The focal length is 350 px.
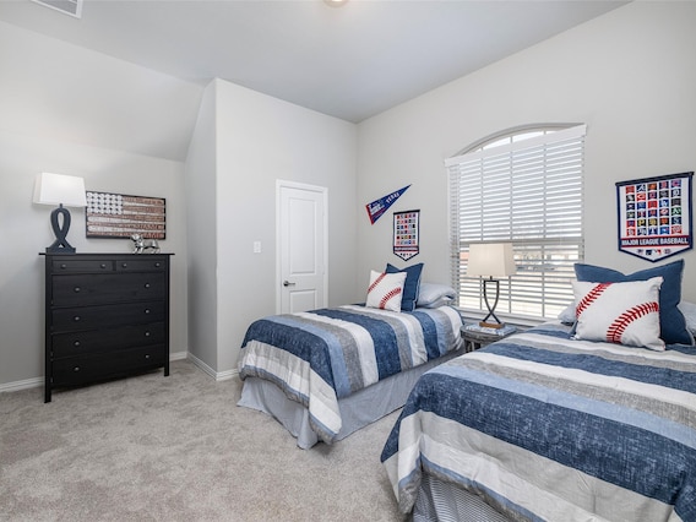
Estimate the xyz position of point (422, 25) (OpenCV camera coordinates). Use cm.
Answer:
(55, -176, 261)

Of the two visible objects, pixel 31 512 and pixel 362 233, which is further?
pixel 362 233

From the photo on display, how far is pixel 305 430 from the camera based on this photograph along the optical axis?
211 centimetres

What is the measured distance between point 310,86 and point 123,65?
1684 mm

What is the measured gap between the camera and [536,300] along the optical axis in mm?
2958

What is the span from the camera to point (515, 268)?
2.77 m

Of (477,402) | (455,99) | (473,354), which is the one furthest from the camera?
(455,99)

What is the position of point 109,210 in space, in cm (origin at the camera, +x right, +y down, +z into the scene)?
(-246, -52, 344)

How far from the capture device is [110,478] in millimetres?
1797

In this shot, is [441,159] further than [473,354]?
Yes

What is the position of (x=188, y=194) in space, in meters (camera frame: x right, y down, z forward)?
(-1.85, -0.77, 3.91)

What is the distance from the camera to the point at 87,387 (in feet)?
9.77

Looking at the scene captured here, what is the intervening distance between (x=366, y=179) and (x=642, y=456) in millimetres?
3760

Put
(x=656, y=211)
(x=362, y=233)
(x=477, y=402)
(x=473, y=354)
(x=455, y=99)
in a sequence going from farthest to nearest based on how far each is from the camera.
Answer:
1. (x=362, y=233)
2. (x=455, y=99)
3. (x=656, y=211)
4. (x=473, y=354)
5. (x=477, y=402)

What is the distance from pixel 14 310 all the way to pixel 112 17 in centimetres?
262

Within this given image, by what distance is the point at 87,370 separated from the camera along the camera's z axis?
114 inches

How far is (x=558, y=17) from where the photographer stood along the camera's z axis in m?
2.59

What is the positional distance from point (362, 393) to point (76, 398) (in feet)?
7.83

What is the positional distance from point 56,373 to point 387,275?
2.95m

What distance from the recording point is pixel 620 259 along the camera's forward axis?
2.51 m

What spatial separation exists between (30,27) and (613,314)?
4.38 metres

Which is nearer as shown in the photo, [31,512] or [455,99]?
[31,512]

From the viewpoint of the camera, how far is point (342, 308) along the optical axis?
3177 millimetres
